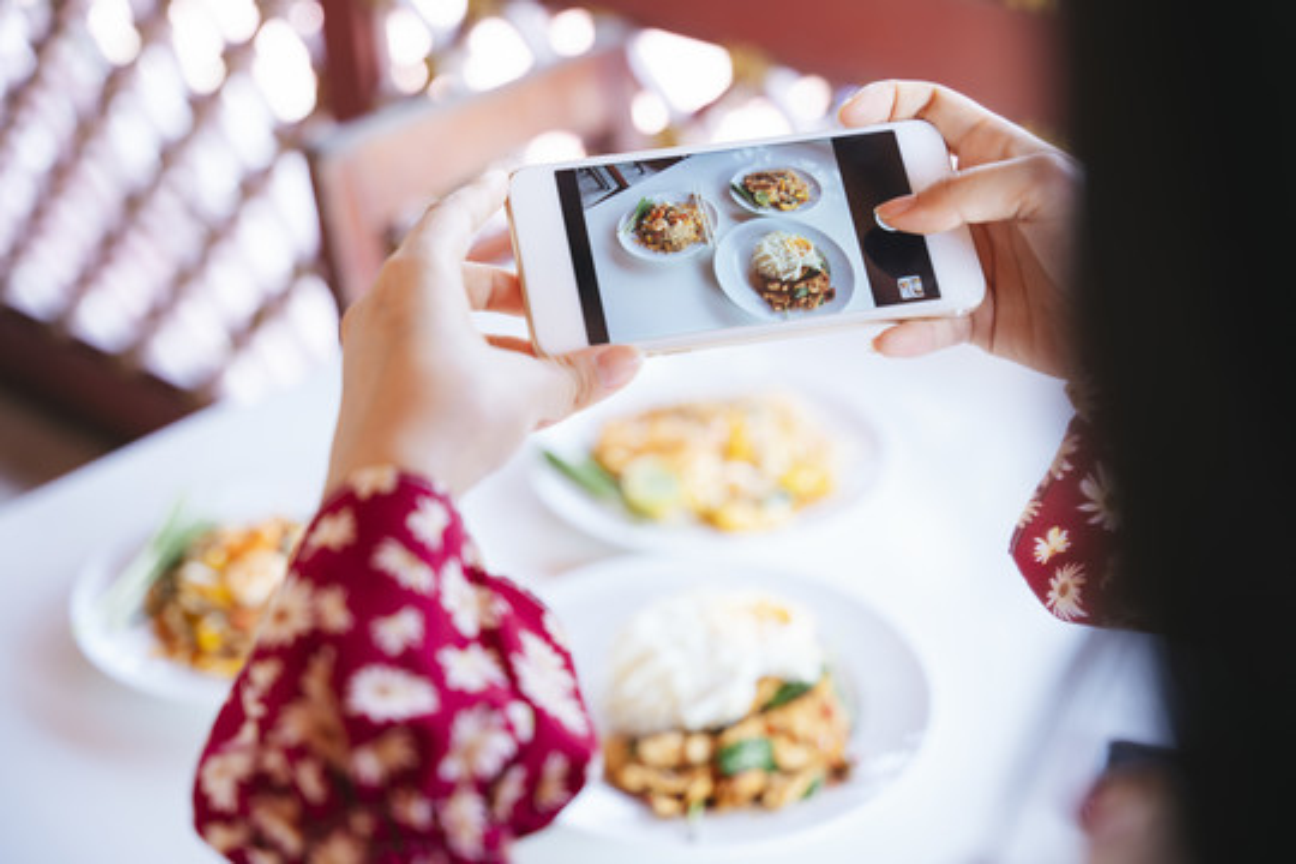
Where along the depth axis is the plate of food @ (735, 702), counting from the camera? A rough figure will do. 102 centimetres
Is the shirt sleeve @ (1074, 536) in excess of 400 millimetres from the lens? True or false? True
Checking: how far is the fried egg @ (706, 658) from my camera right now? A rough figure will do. 104 centimetres
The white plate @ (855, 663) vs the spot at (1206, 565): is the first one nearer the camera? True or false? False
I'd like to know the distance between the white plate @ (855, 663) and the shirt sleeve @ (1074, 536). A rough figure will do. 26 centimetres
